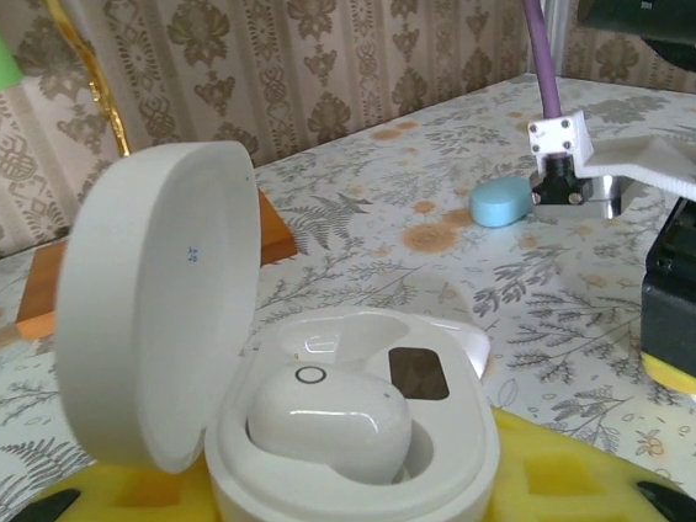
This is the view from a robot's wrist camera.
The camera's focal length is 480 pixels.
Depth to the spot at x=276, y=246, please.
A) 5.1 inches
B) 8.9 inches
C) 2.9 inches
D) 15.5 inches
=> D
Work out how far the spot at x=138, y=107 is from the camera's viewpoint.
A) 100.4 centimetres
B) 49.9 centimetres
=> B
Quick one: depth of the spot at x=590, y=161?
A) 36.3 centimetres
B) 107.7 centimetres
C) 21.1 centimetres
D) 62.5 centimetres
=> C
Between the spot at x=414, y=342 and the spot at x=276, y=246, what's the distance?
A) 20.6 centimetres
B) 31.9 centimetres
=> B
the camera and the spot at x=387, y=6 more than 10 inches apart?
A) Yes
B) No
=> A
